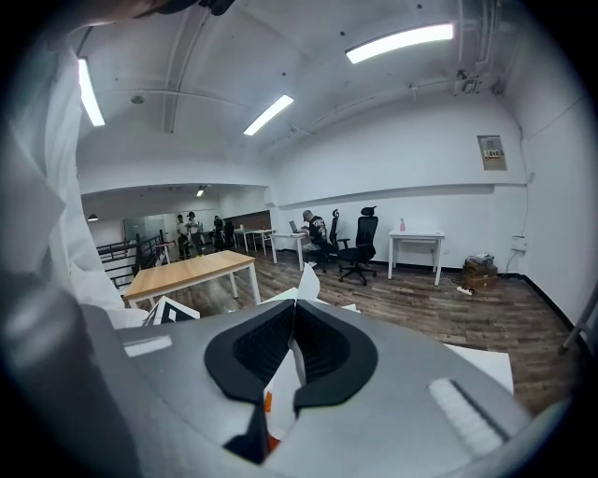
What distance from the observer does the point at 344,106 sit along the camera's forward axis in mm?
1680

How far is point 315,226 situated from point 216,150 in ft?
8.791

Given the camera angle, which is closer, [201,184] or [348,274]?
[348,274]

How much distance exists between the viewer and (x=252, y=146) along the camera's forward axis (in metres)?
2.993

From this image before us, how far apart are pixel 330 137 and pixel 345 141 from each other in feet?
1.094

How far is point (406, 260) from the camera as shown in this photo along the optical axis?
6.346ft

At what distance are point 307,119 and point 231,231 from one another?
3.464m

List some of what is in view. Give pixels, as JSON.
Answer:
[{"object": "white tissue", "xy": [281, 386]}]

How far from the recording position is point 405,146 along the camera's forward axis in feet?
5.058

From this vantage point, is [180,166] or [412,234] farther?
[180,166]

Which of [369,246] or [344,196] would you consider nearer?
[369,246]

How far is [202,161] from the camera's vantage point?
7.822ft

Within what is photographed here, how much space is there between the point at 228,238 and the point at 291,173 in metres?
2.589

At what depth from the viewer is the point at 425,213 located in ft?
5.333

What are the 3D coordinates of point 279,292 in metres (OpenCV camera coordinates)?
(-0.270, 0.827, 1.852)

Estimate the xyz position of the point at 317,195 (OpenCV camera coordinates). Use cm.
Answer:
(37.1, -78.3, 281.3)

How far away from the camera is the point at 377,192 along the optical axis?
207.5 centimetres

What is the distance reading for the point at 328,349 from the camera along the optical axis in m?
0.075
